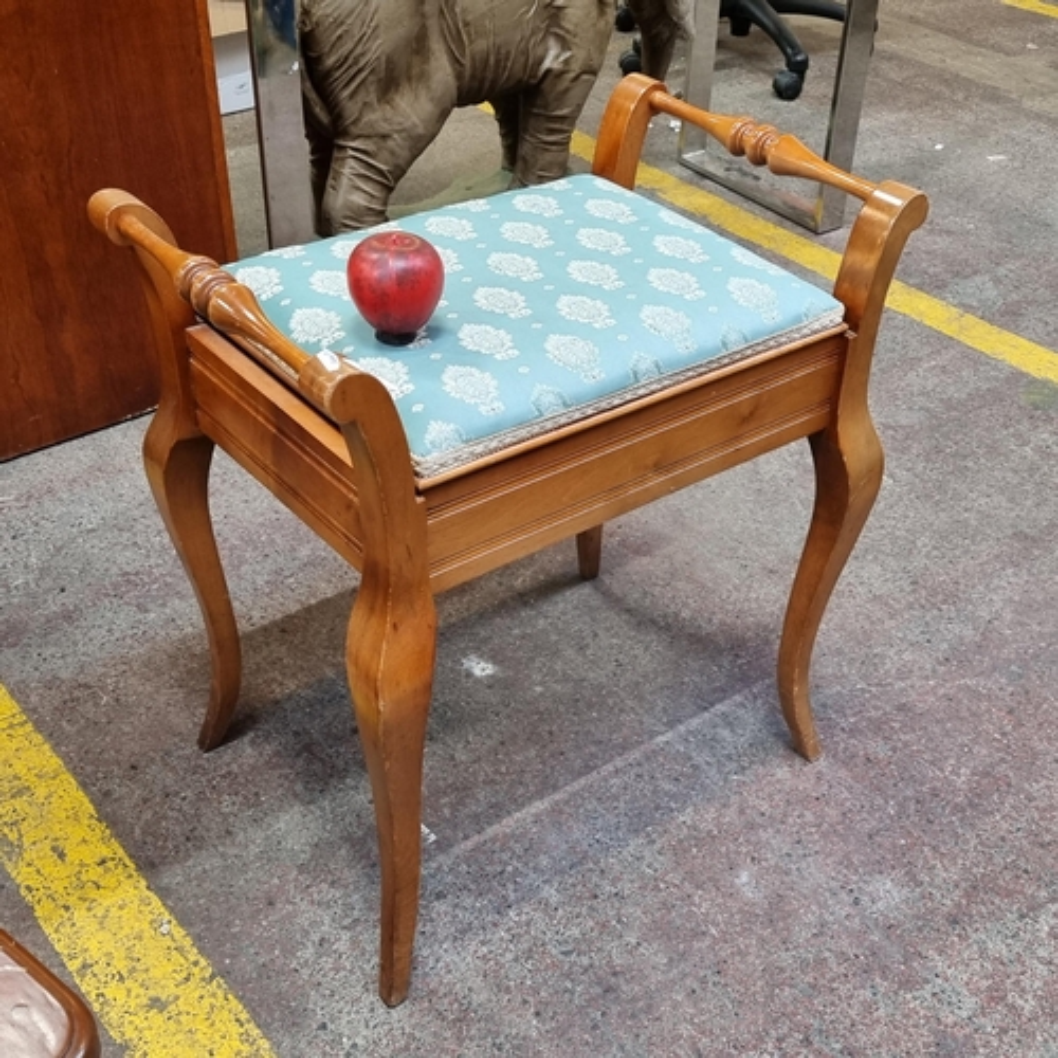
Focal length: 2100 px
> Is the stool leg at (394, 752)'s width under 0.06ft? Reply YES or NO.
NO
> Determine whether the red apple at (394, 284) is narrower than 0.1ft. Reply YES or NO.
NO
